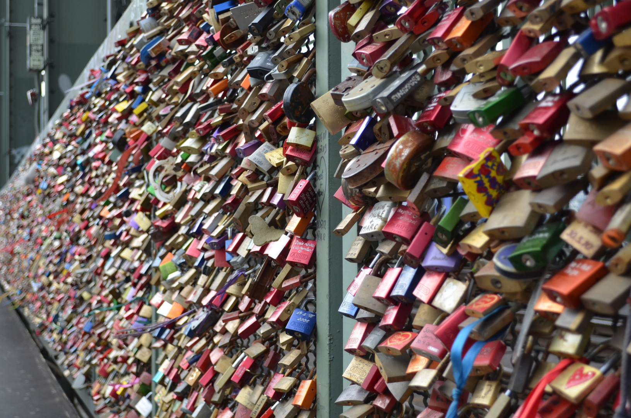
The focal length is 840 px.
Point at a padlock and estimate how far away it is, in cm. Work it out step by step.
Pixel: (580, 379)
Edge pixels: (555, 392), (619, 358)
Span in the image = √((619 - 555)² + (392 - 358)²) = 72 px
Physical span ≈ 5.1 cm
Distance = focal length · physical span / span in the image = 840 · 5.1 / 72 = 59.5 cm
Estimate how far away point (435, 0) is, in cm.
74.1
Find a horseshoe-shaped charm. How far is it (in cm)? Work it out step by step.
Pixel: (158, 182)
Edge pixels: (163, 160), (164, 201)
Span in the image = √((164 - 163)² + (201 - 160)²) = 41 px
Physical span ≈ 7.4 cm
Distance = focal length · physical span / span in the image = 840 · 7.4 / 41 = 151.6 cm
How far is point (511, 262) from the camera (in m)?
0.62
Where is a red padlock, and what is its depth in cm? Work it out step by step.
Pixel: (303, 197)
Edge pixels: (299, 216), (314, 147)
Span in the image = √((314 - 299)² + (216 - 147)²) = 71 px
Physical span ≈ 8.2 cm
Distance = focal length · physical span / span in the image = 840 · 8.2 / 71 = 97.0 cm
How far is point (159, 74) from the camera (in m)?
1.58
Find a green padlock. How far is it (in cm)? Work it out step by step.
Pixel: (538, 247)
Edge pixels: (514, 267), (565, 225)
Span in the image = √((565 - 514)² + (267 - 225)²) = 66 px
Physical span ≈ 4.8 cm
Distance = focal length · physical span / span in the image = 840 · 4.8 / 66 = 61.1 cm
